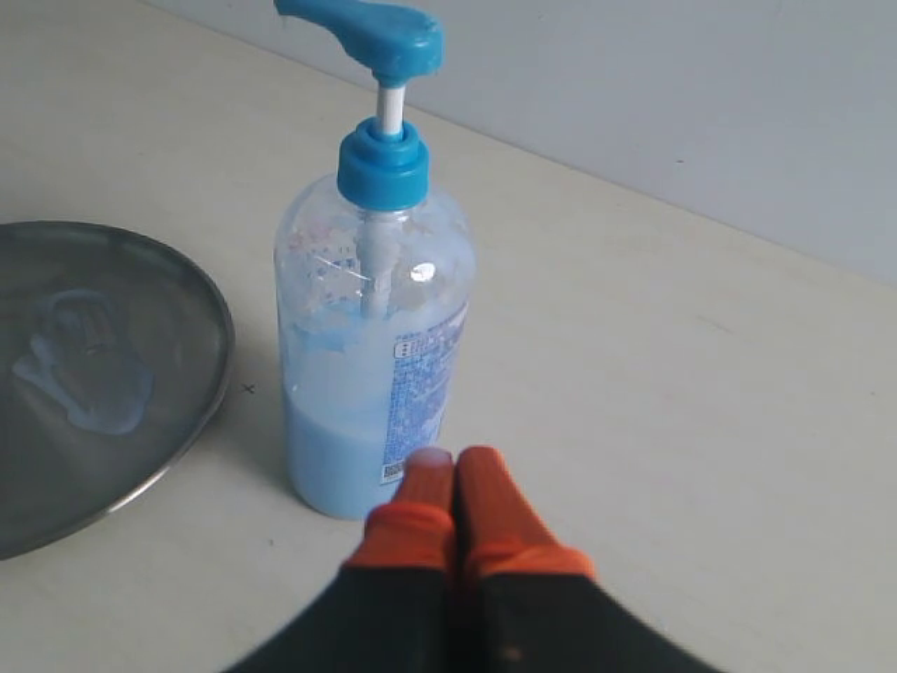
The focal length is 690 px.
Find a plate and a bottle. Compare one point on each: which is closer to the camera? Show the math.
Plate: pixel (117, 328), depth ≈ 44.6 cm
Bottle: pixel (374, 262), depth ≈ 26.5 cm
Comparison: 26.5 < 44.6
Closer to the camera: bottle
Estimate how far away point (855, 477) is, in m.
0.44
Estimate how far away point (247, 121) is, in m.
0.64
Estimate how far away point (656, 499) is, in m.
0.41
